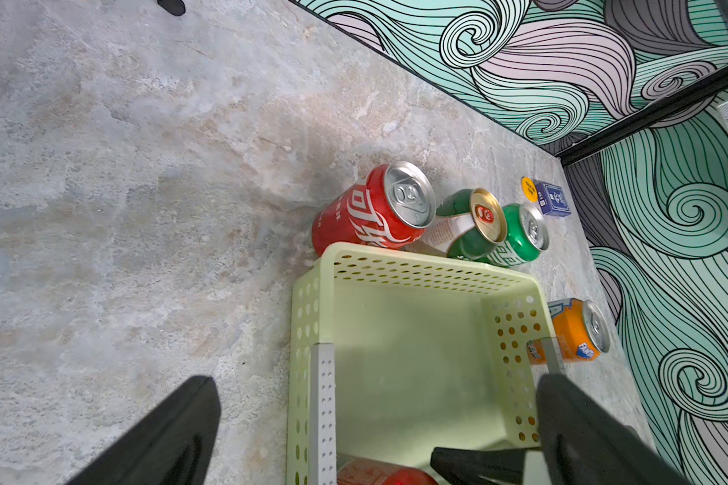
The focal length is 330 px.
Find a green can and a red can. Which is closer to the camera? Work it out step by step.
Green can: at (529, 239), depth ≈ 35.7 cm
Red can: at (384, 212), depth ≈ 25.0 cm
Comparison: 25.0 < 35.7
Answer: red can
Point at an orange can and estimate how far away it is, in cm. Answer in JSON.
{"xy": [578, 321], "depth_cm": 36.5}
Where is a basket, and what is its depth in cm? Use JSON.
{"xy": [413, 329], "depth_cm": 35.7}
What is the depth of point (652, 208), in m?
0.728
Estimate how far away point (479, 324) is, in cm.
42.3
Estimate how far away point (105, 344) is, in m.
0.210
